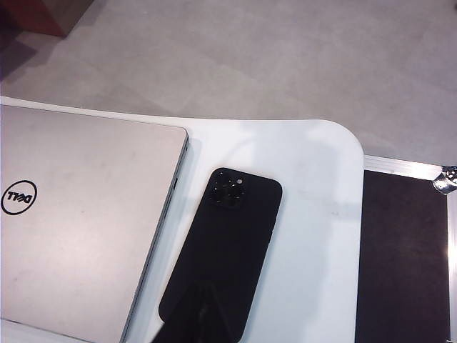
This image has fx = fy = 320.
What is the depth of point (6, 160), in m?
0.376
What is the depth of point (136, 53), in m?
1.429
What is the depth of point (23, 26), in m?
1.552
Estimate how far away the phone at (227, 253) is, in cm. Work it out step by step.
True size ≈ 7.9 cm
Edges: (185, 241), (262, 263)
Apparent size = √((262 − 185)² + (263 − 241)²) = 80 px
Distance = focal length × true size ÷ apparent size = 320 × 7.9 ÷ 80 = 31.6 cm
